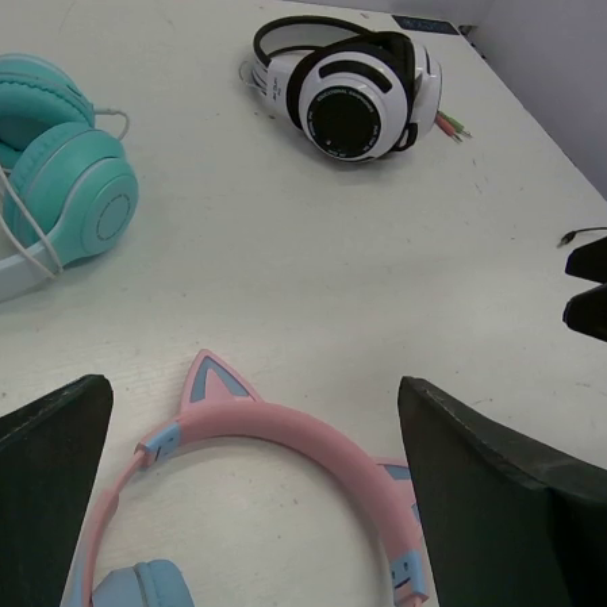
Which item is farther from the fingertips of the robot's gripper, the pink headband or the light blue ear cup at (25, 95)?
The light blue ear cup
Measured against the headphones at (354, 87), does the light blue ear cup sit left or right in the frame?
Left
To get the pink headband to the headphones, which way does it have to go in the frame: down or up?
Up
